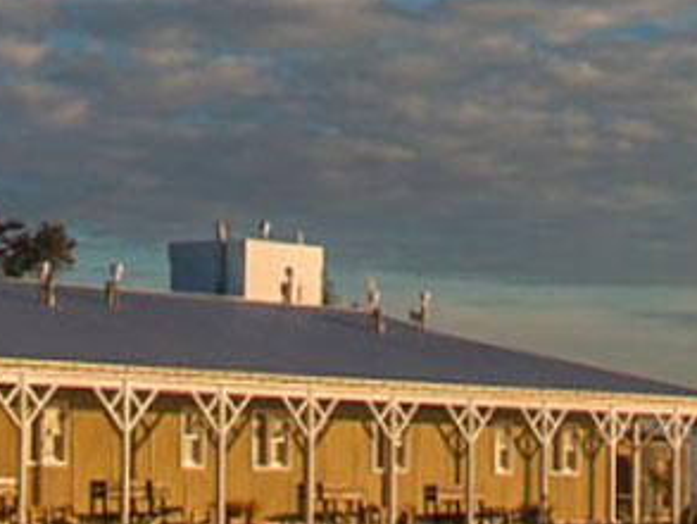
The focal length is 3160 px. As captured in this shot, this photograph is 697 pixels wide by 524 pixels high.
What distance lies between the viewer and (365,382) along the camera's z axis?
40683mm

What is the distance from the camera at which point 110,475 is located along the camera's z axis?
131 feet

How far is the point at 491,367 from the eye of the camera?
4544 cm

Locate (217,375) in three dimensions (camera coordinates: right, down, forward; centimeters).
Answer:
(-159, 138, 3858)

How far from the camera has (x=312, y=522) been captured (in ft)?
133

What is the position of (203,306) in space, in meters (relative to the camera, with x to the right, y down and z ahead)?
(-2.16, 0.66, 47.24)

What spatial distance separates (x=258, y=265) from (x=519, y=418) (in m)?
6.47

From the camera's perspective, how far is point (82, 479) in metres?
39.3

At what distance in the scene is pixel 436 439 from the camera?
45013mm

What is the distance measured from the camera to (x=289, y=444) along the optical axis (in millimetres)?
42410

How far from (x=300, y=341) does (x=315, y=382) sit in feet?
15.9

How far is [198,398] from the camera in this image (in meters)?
39.2

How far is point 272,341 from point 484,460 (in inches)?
149

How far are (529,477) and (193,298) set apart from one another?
577cm

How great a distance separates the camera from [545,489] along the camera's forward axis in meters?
45.8

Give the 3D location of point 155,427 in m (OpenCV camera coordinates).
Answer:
(-2.47, 2.12, 40.59)
